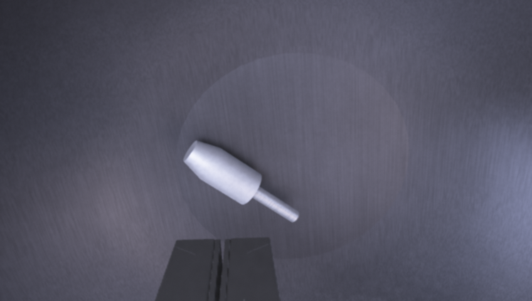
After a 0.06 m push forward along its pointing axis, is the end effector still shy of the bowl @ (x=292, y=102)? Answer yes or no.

no

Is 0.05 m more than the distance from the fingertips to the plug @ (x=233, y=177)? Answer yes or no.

yes

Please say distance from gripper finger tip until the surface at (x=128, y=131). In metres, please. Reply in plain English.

The gap is 0.047 m.

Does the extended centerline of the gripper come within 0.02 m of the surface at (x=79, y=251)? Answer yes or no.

no

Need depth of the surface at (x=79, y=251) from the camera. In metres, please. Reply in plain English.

Maybe 0.134 m.

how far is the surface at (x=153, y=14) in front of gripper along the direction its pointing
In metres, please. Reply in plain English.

0.024 m or so.

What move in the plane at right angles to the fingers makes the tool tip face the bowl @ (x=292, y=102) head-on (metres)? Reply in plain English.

Move the gripper 0.019 m right and 0.029 m up.

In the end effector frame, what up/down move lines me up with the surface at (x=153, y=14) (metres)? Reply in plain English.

You need 0.056 m up.

